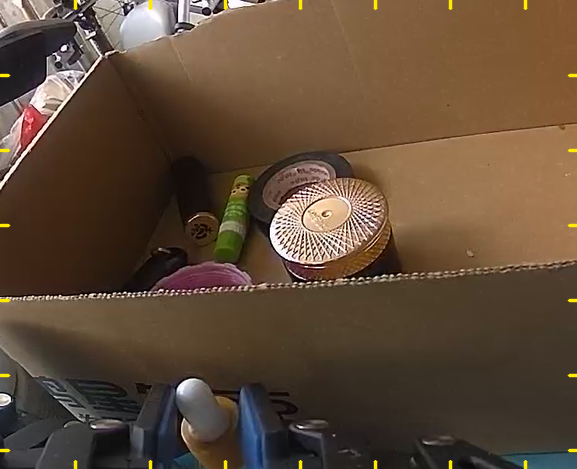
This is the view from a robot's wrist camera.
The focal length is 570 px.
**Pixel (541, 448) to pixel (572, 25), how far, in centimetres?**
22.4 cm

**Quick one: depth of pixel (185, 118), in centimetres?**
39.2 cm

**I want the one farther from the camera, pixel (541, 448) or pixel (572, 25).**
pixel (572, 25)

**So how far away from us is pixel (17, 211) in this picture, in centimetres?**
27.9 cm

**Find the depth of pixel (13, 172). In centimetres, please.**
28.0 cm

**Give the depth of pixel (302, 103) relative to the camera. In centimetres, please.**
36.6 cm

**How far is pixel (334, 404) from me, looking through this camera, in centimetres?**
20.0 cm

